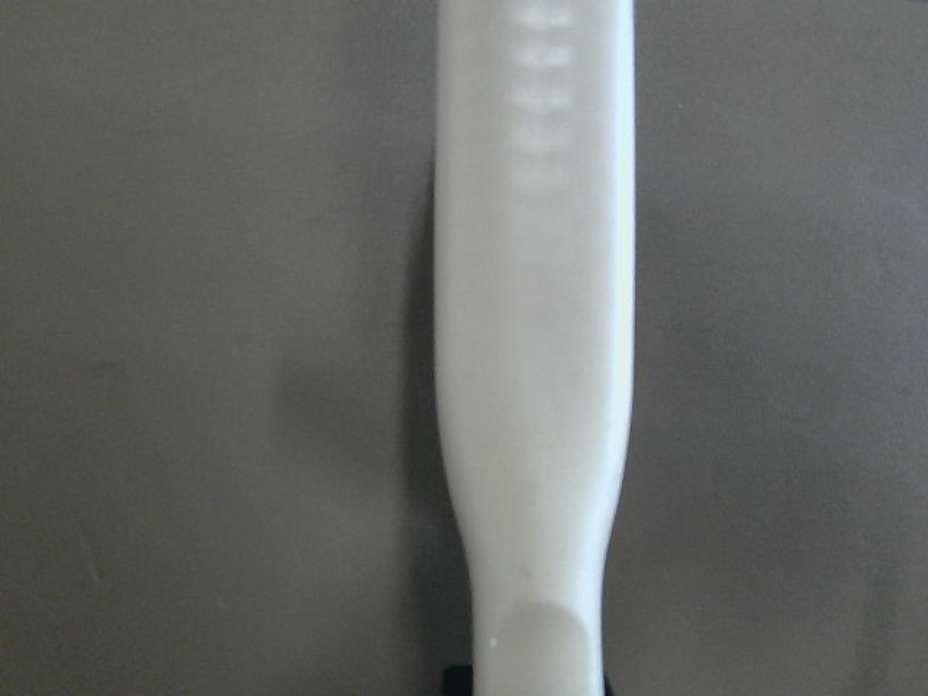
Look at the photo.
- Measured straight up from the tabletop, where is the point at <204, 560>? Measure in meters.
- Roughly 0.000 m.
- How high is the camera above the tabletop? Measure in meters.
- Roughly 0.232 m.
